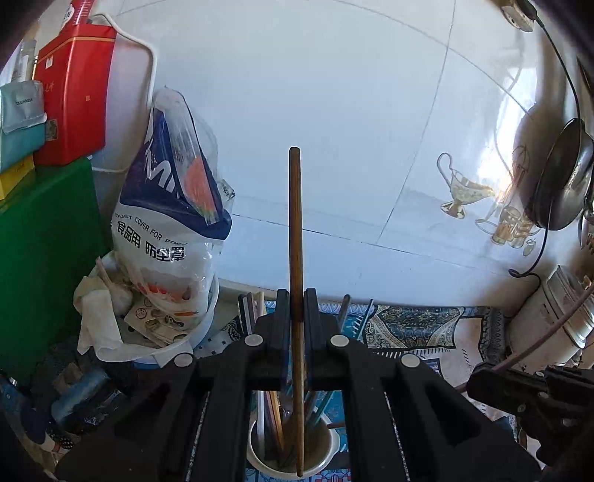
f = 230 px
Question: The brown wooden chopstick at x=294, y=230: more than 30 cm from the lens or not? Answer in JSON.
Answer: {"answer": false}

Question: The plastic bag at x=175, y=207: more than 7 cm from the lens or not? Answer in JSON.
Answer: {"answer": true}

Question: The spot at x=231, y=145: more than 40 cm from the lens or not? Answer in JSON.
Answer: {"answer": false}

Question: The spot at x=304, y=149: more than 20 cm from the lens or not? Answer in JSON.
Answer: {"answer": true}

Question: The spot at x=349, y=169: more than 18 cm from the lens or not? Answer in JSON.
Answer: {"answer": true}

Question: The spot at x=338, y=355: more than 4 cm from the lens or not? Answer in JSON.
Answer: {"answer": true}

